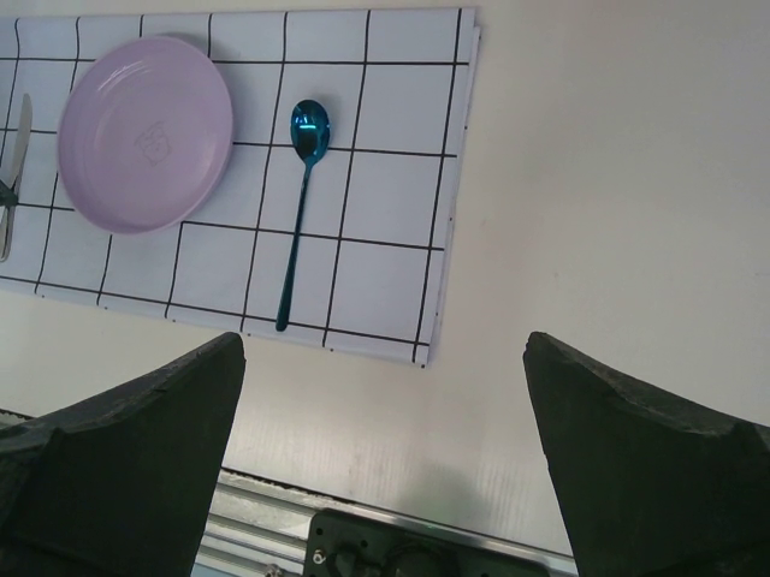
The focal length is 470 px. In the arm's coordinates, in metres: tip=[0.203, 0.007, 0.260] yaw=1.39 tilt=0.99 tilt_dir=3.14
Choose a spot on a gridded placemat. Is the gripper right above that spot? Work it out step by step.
Gridded placemat: at (389, 72)
Where the gripper would land: (462, 329)
Error right in the picture ~ -0.063 m
Error up in the picture ~ 0.230 m
Picture right, in the arm's axes = (cos(yaw), sin(yaw)) = (cos(1.39), sin(1.39)) = (0.180, 0.984)
Picture up, in the arm's axes = (-sin(yaw), cos(yaw)) = (-0.984, 0.180)
Move = error right * picture right + error up * picture up = -0.063 * (0.180, 0.984) + 0.230 * (-0.984, 0.180) = (-0.238, -0.021) m
Goal = tip + move = (0.203, 0.007) + (-0.238, -0.021) = (-0.035, -0.014) m
Distance to move = sqrt((-0.238)**2 + (-0.021)**2) = 0.239 m
Lined up (within 0.02 m)? 0.239 >= 0.02, so no
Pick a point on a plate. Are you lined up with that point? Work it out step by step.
Plate: at (146, 129)
Where the gripper would land: (462, 329)
Error right in the picture ~ -0.316 m
Error up in the picture ~ 0.200 m
Picture right, in the arm's axes = (cos(yaw), sin(yaw)) = (cos(1.39), sin(1.39)) = (0.180, 0.984)
Picture up, in the arm's axes = (-sin(yaw), cos(yaw)) = (-0.984, 0.180)
Move = error right * picture right + error up * picture up = -0.316 * (0.180, 0.984) + 0.200 * (-0.984, 0.180) = (-0.254, -0.275) m
Goal = tip + move = (0.203, 0.007) + (-0.254, -0.275) = (-0.051, -0.268) m
Distance to move = sqrt((-0.254)**2 + (-0.275)**2) = 0.374 m
Lined up (within 0.02 m)? 0.374 >= 0.02, so no
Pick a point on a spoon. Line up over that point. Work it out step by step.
Spoon: at (311, 131)
Where the gripper would land: (462, 329)
Error right in the picture ~ -0.127 m
Error up in the picture ~ 0.171 m
Picture right, in the arm's axes = (cos(yaw), sin(yaw)) = (cos(1.39), sin(1.39)) = (0.180, 0.984)
Picture up, in the arm's axes = (-sin(yaw), cos(yaw)) = (-0.984, 0.180)
Move = error right * picture right + error up * picture up = -0.127 * (0.180, 0.984) + 0.171 * (-0.984, 0.180) = (-0.191, -0.094) m
Goal = tip + move = (0.203, 0.007) + (-0.191, -0.094) = (0.012, -0.087) m
Distance to move = sqrt((-0.191)**2 + (-0.094)**2) = 0.213 m
Lined up to begin with (within 0.02 m)? 0.213 >= 0.02, so no
